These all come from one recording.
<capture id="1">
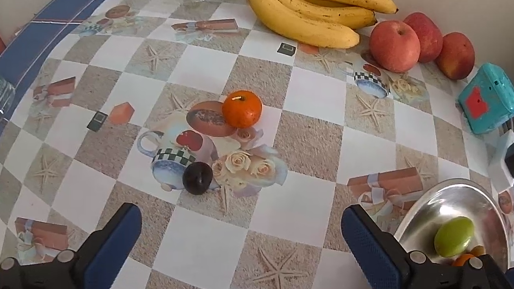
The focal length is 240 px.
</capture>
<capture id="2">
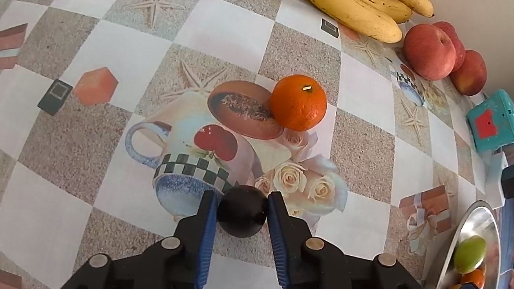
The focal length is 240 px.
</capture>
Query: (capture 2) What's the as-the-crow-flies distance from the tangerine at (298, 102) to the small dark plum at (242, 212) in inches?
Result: 2.7
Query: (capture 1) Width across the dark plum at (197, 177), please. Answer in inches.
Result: 0.9
